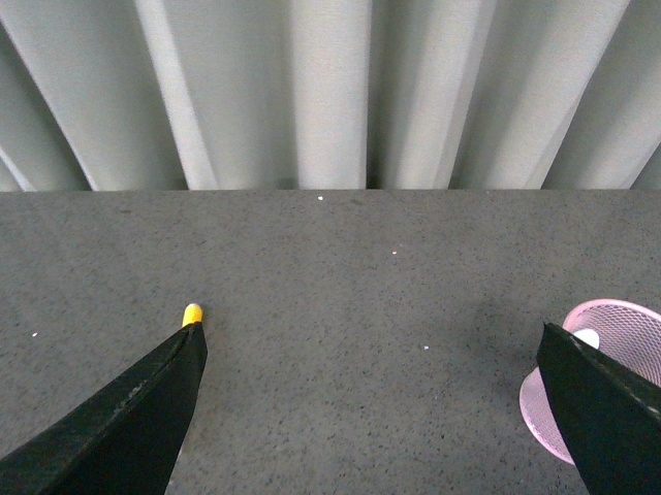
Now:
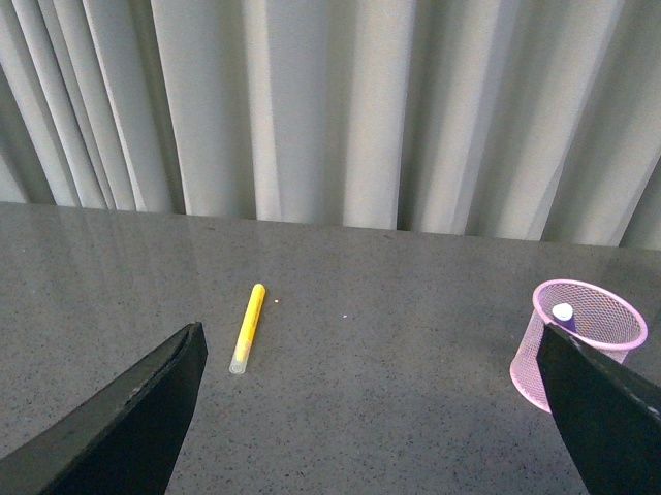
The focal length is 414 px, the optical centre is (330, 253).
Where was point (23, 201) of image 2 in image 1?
out of view
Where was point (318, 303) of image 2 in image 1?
[273, 321]
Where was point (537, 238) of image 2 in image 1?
[538, 186]
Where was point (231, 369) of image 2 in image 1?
hidden
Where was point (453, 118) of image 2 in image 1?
[438, 40]
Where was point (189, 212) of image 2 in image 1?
[95, 188]
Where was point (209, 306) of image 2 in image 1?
[128, 344]
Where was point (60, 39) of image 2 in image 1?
out of view
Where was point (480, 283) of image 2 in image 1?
[474, 263]
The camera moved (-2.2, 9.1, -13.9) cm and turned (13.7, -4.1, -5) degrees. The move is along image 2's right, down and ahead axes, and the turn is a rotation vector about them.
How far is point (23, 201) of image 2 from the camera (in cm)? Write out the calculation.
Match in image 1: out of view, so can't triangulate
Depth ≈ 71.6 cm
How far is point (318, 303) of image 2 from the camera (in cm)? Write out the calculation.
Match in image 1: (273, 321)
Lens distortion: small
Corrected for the turn = (273, 321) rotated by (-13.7, 4.1, 5) degrees = (290, 423)
Disparity in y = 423 − 303 = 120 px
Pixels from centre = 423 − 253 = 170 px
Depth = (focal length × move down − pixels from centre × move ahead) / disparity = (414 × 9.1 − 170 × (-13.9)) / 120 = (3767.4 − (-2363)) / 120 = 6130.4 / 120 = 51.1 cm
